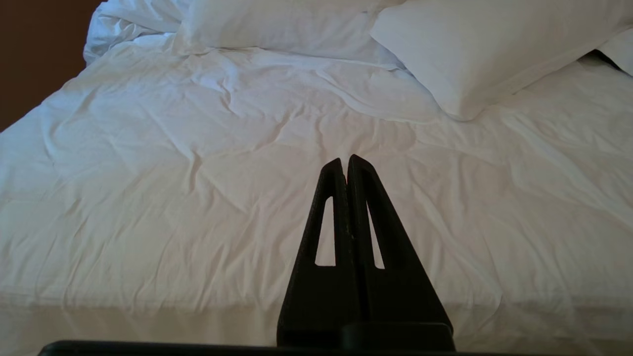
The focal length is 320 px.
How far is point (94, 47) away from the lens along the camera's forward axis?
123.3 centimetres

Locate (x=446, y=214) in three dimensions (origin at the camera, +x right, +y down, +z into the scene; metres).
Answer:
(0.214, 0.056, 0.531)

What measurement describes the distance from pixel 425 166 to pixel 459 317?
28.2cm

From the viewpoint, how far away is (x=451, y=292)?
0.449m

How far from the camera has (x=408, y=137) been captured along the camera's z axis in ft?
2.275

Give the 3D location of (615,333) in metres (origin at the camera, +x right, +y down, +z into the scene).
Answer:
(0.403, 0.207, 0.431)

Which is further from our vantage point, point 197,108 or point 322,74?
point 322,74

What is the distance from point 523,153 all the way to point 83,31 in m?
2.447

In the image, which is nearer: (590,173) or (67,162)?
(590,173)

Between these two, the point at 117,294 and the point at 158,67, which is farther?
the point at 158,67

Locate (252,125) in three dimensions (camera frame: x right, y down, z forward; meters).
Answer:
(-0.151, -0.128, 0.744)

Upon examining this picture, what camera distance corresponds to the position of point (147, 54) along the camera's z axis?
1.061 metres

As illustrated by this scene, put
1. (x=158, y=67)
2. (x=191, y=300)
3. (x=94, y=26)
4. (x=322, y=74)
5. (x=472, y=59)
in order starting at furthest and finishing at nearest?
(x=94, y=26)
(x=158, y=67)
(x=322, y=74)
(x=472, y=59)
(x=191, y=300)

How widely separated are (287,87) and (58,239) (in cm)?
60.8

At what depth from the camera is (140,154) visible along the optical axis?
671mm

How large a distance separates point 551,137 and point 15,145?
1.168 m

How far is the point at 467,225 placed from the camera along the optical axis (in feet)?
1.687

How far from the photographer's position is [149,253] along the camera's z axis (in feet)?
1.635

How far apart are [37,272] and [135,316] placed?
0.176 meters

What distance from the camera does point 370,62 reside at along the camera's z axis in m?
0.961

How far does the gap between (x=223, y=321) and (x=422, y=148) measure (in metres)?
0.490

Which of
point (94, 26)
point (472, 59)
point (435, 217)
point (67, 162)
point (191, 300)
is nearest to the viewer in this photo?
point (191, 300)

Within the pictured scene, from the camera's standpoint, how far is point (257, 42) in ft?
3.411
